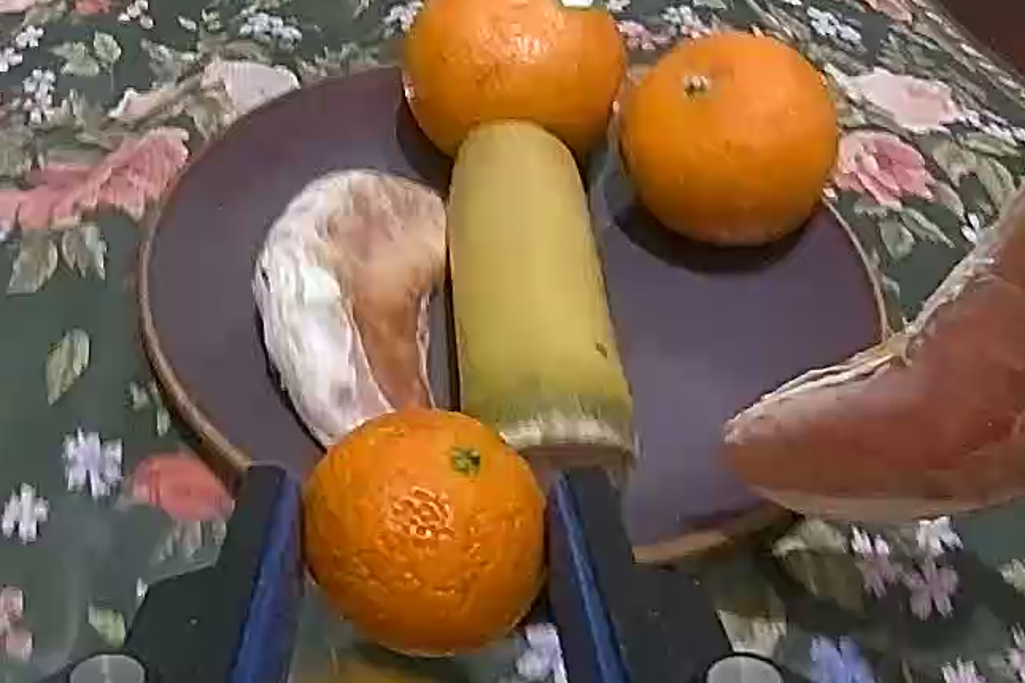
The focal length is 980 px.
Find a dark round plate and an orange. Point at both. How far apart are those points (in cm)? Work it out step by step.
Dark round plate: pixel (715, 332), depth ≈ 25.1 cm
Orange: pixel (425, 518), depth ≈ 11.3 cm
Difference in the image plane ≈ 7.7 cm
Depth difference = 25.1 - 11.3 = 13.8 cm
Distance = sqrt(difference in the image plane^2 + depth difference^2) = sqrt(7.7^2 + 13.8^2) = 15.8 cm
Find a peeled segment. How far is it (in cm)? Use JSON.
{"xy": [981, 404], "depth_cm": 13.5}
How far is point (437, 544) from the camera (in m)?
0.112
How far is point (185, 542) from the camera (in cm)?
19.3
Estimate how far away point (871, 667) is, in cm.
18.6
